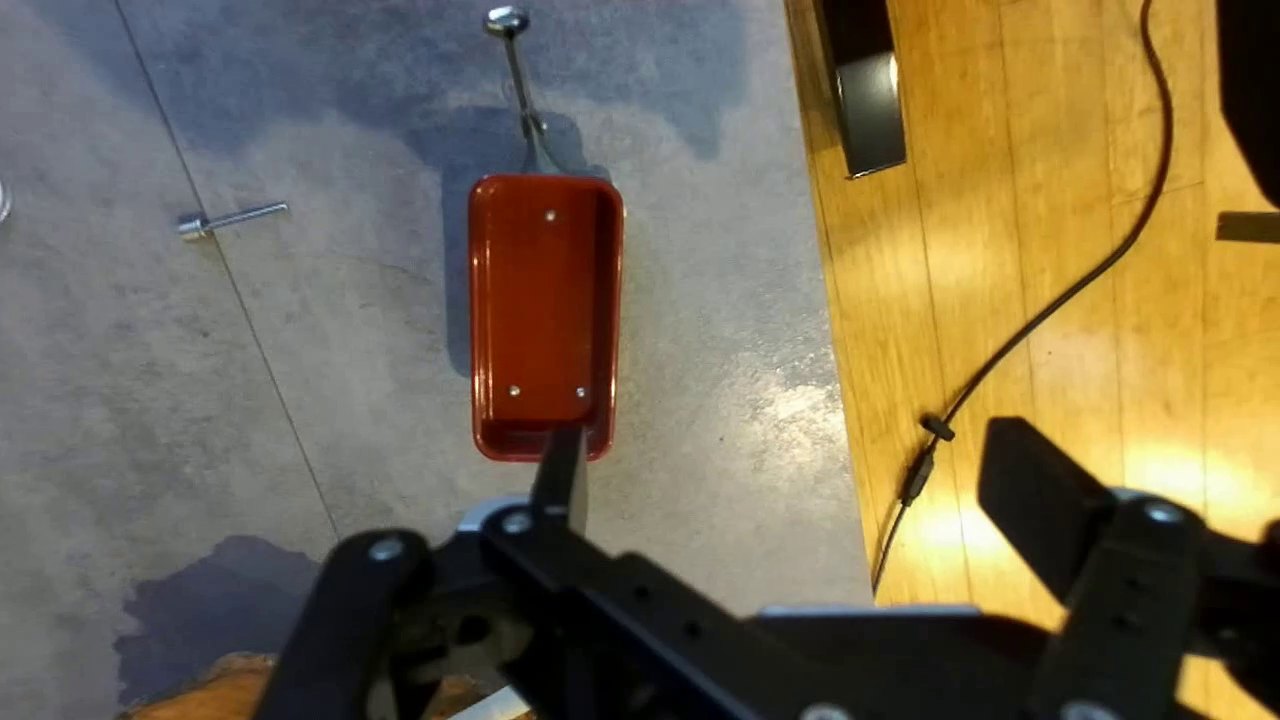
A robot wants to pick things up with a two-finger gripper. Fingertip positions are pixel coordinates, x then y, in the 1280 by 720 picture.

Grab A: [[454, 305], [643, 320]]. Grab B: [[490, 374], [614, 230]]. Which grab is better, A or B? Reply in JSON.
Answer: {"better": "A", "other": "too_narrow"}

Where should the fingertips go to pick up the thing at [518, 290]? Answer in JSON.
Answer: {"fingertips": [[452, 301], [647, 307]]}

